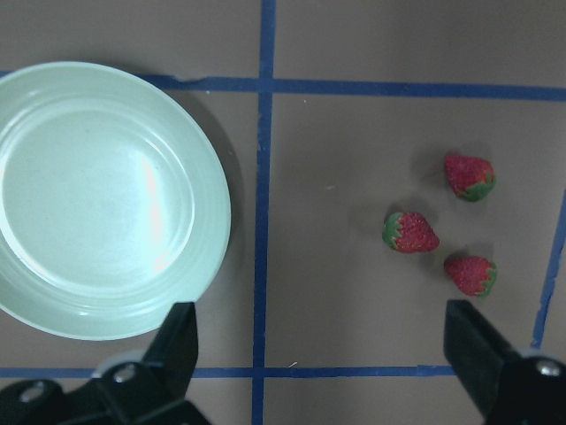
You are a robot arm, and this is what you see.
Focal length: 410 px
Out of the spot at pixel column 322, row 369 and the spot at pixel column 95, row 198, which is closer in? The spot at pixel column 95, row 198
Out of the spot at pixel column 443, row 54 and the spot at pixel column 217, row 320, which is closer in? The spot at pixel column 443, row 54
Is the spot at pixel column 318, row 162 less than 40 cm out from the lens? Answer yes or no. Yes
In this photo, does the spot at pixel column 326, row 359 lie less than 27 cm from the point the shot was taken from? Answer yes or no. No
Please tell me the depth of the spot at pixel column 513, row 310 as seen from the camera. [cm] 34 cm
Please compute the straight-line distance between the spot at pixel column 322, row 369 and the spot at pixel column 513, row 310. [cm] 17 cm
